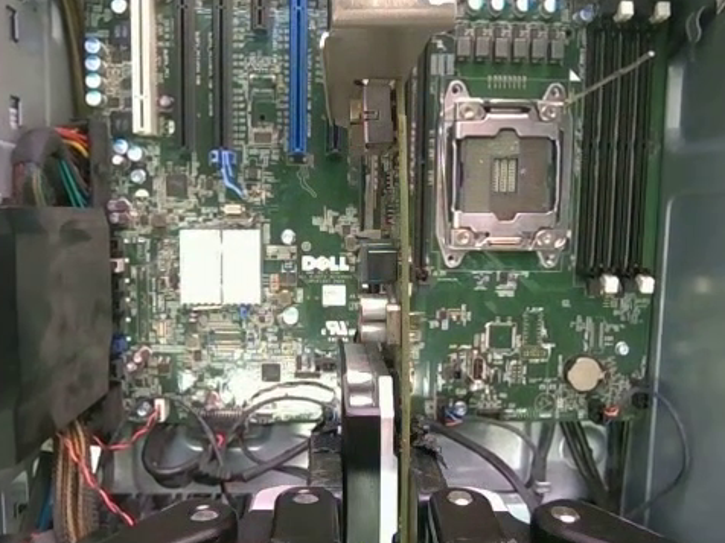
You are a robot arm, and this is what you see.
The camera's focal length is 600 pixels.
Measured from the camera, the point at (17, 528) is 26.2 cm away.
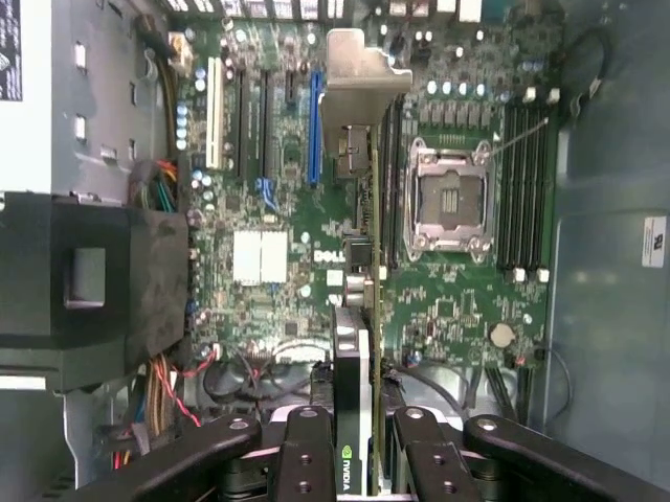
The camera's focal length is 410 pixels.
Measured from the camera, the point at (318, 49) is 34.0 cm away.
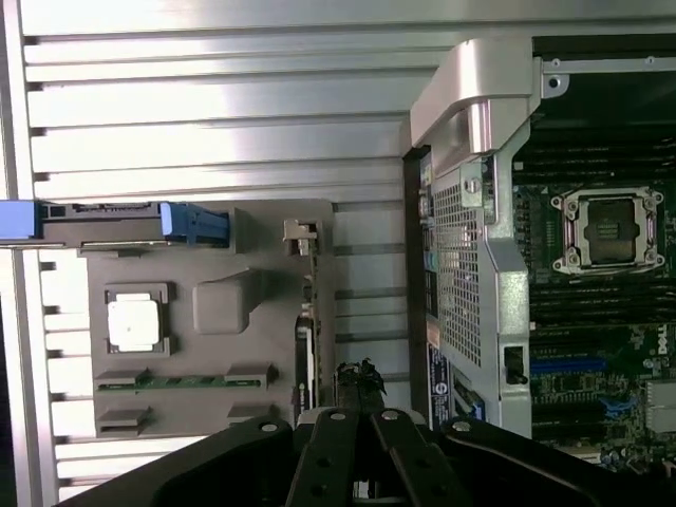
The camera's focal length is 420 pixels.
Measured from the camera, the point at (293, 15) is 37.0 cm away.
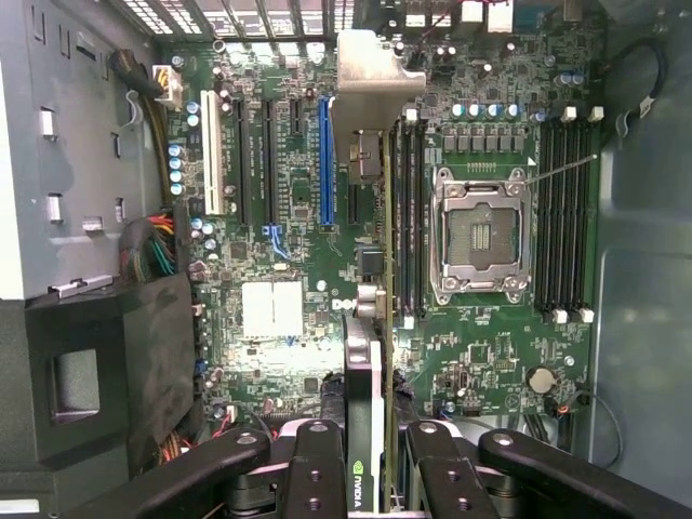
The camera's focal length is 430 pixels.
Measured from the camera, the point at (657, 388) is 27.0 cm away.
